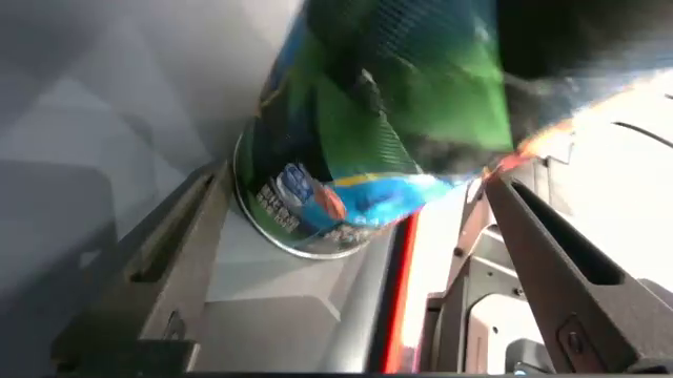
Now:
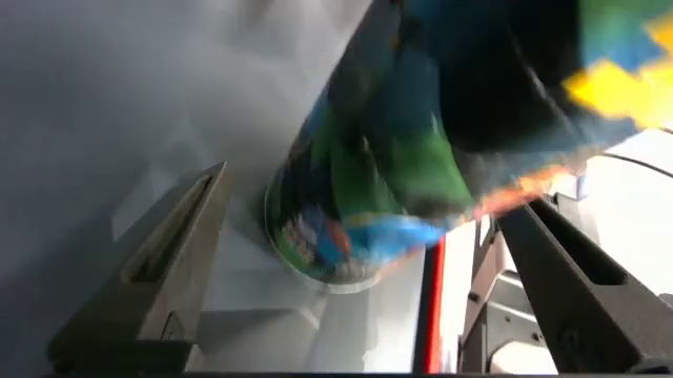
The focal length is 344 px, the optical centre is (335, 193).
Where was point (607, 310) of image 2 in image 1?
on the gripper
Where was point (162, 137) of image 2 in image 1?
out of view
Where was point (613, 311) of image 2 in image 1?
on the gripper
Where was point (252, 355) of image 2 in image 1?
[223, 218]
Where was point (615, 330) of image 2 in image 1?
on the gripper
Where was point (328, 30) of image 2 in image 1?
out of view
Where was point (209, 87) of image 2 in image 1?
out of view
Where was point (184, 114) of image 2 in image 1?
out of view
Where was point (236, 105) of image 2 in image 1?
out of view
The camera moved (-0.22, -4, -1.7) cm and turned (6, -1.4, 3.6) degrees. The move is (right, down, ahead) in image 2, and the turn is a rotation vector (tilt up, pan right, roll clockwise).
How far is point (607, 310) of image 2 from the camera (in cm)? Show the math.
In image 1: it moves with the camera, so can't triangulate
Depth by eye ≈ 6.8 cm
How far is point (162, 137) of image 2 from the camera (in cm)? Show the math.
In image 1: out of view, so can't triangulate
Depth by eye ≈ 15.7 cm
